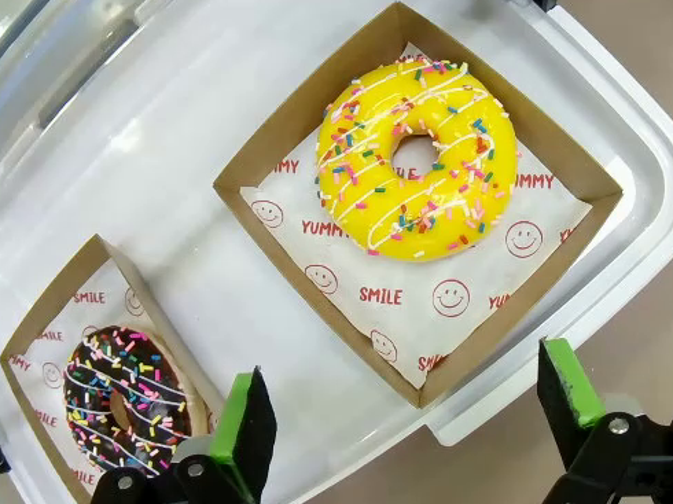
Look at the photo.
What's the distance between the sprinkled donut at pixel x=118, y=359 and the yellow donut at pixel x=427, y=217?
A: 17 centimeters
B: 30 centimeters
A
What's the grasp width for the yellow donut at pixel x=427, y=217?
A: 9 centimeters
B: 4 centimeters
A
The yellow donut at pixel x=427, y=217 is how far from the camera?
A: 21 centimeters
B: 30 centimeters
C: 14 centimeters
A
